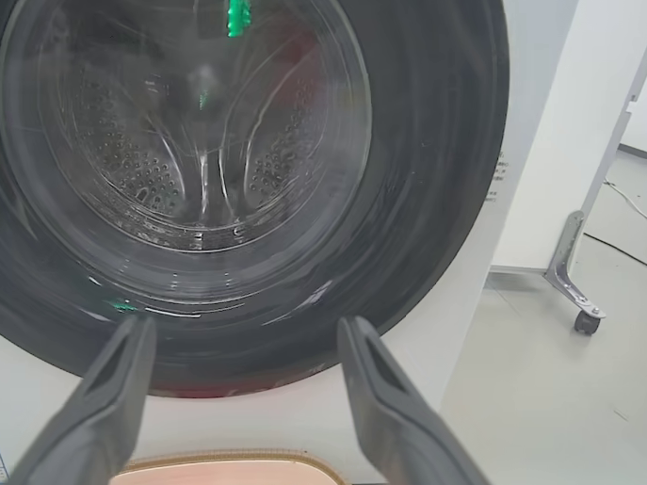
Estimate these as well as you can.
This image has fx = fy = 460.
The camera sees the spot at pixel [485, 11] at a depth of 32 centimetres.
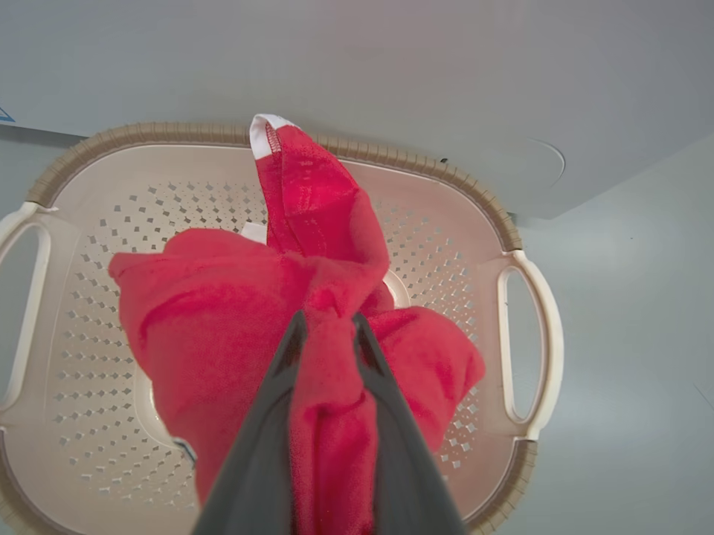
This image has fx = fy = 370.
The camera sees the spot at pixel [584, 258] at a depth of 42 centimetres.
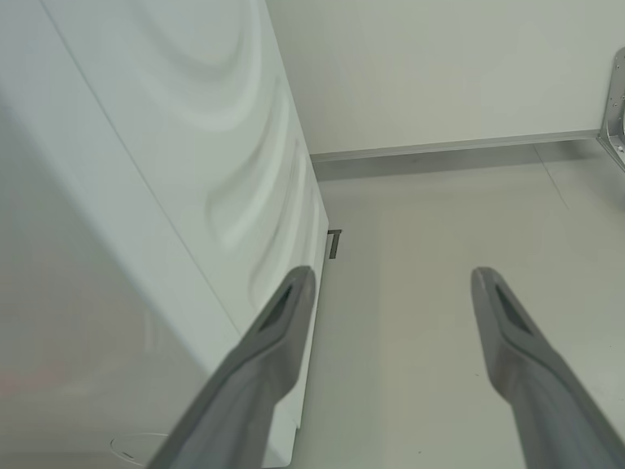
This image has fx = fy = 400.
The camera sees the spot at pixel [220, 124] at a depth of 35 centimetres.
